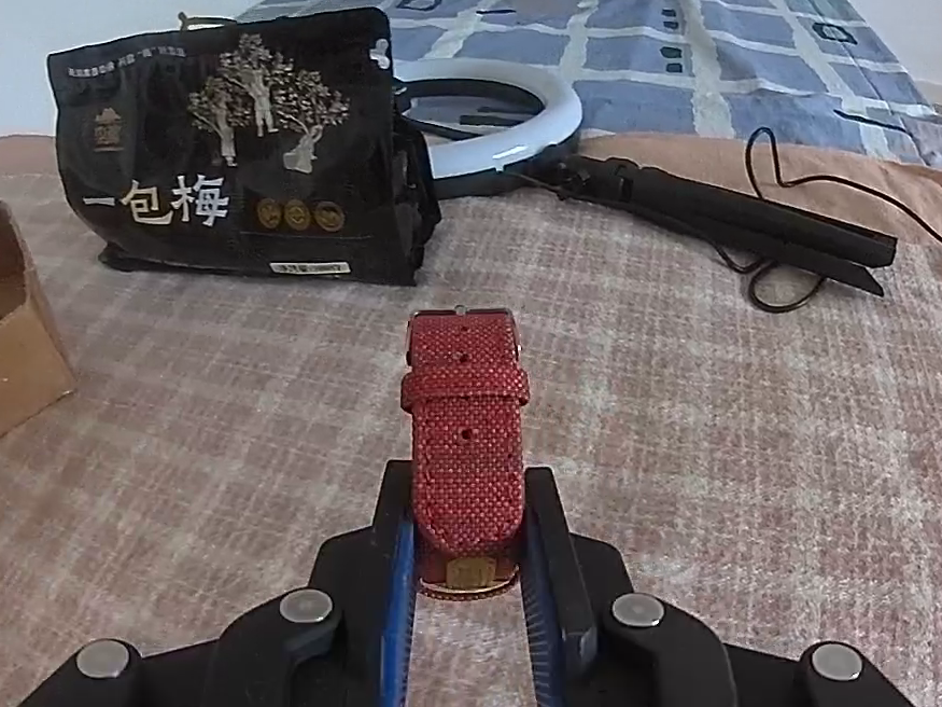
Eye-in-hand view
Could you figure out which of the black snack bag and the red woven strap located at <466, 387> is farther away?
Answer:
the black snack bag
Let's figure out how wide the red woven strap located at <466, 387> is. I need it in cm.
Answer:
1.8 centimeters
